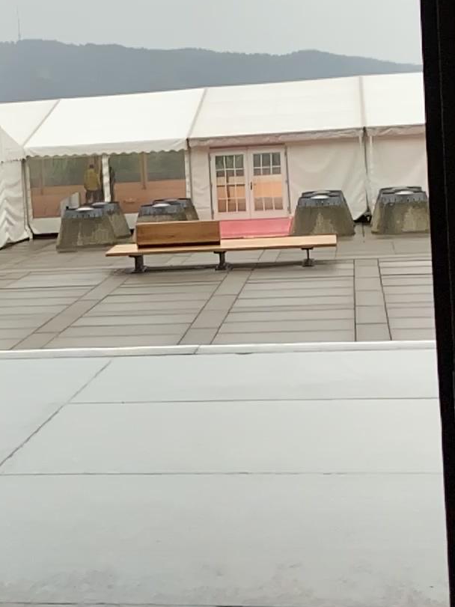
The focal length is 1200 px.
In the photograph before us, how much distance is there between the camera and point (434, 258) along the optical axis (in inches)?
78.1

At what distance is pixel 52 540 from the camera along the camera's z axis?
13.8 feet

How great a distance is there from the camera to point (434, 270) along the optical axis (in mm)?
2003

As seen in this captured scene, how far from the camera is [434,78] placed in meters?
1.92

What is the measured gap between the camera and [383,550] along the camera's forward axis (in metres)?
3.91

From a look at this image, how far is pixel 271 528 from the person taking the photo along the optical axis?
13.7 feet
